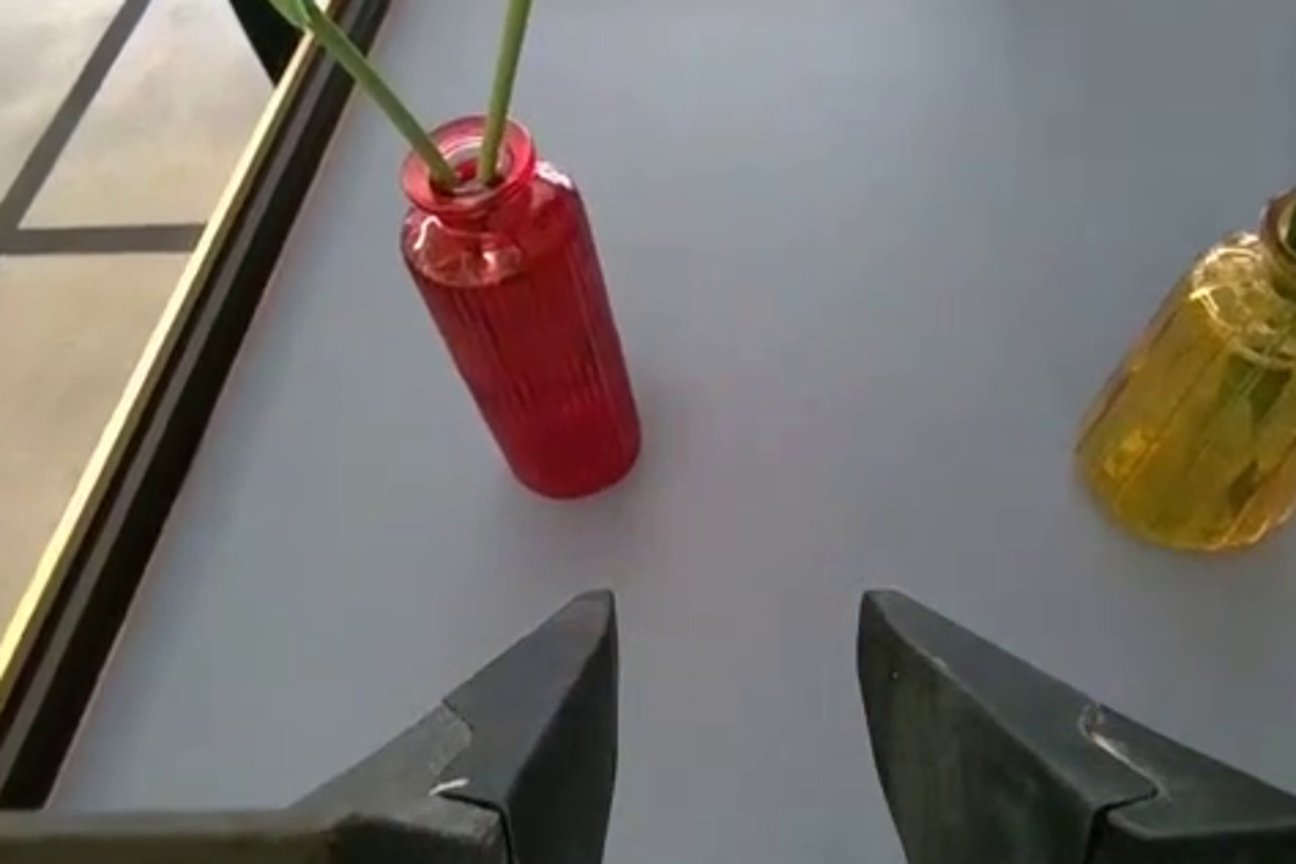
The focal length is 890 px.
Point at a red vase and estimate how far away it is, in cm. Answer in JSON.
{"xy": [518, 326], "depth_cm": 24.5}
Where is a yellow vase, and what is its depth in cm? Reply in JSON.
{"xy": [1234, 392], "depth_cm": 23.7}
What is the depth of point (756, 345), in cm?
35.0
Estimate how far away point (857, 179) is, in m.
0.388
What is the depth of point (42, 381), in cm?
154.7
